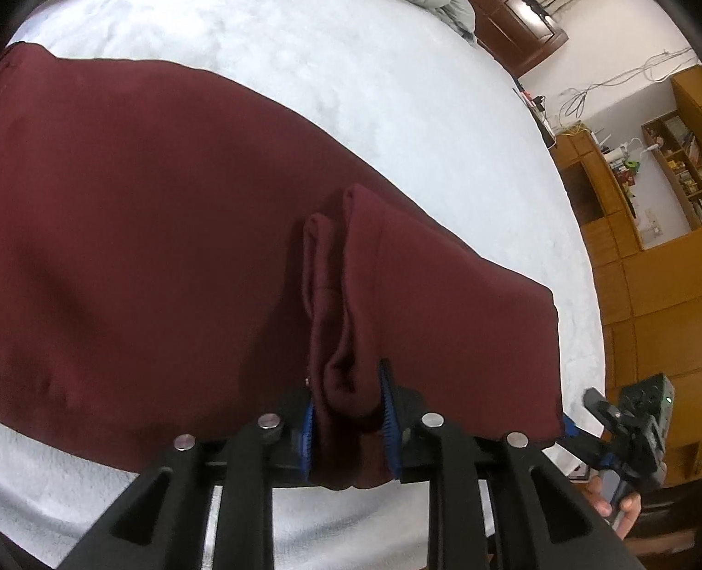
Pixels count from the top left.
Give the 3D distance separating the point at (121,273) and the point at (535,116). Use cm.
192.9
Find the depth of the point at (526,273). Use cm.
29.7
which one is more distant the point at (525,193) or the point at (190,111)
point at (525,193)
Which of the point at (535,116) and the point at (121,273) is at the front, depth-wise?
point at (121,273)
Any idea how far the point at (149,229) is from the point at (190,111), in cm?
7.3
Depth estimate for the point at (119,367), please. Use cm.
7.7
